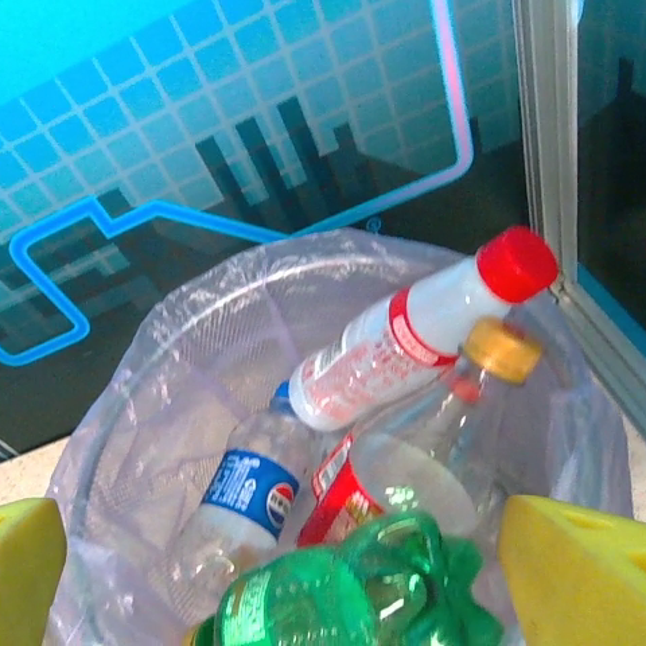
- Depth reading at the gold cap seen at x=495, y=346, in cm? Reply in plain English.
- 22.4 cm.
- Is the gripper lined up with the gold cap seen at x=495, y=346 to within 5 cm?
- no
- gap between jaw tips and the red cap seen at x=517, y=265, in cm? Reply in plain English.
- The fingertips are 17.4 cm from the red cap seen at x=517, y=265.
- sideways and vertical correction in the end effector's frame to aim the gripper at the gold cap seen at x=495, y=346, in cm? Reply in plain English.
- The in-plane displacement from the gripper axis to the gold cap seen at x=495, y=346 amounts to 9.3 cm right and 3.4 cm down.
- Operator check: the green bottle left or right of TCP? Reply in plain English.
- Pretty sure it's right.
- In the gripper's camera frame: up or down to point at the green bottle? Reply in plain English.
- That's a move down.
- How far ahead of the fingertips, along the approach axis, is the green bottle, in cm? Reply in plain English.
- Roughly 5.4 cm.
